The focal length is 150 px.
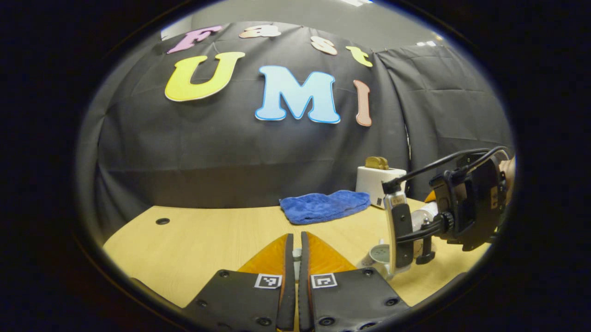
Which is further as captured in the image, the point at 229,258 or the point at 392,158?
the point at 392,158

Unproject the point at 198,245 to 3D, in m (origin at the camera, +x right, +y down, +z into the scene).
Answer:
(-0.253, 0.218, 0.283)

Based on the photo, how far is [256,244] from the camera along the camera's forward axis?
33.3 centimetres

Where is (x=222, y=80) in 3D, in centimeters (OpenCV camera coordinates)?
(-29.7, -42.7, 44.2)

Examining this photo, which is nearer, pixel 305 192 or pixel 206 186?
pixel 206 186

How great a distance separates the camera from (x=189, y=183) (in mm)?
494

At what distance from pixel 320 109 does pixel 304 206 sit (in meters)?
0.503

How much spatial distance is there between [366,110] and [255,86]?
66.1 cm

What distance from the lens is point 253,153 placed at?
22.32 inches

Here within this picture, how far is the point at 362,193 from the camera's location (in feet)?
2.074

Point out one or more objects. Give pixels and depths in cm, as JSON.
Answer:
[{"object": "lid", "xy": [297, 254], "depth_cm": 9.9}]

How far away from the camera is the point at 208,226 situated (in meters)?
0.397

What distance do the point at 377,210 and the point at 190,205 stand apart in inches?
31.84

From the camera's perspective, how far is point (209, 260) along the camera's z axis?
233 millimetres

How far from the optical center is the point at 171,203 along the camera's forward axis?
479mm

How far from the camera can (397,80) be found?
756 mm

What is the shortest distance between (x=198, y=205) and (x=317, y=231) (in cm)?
49.7
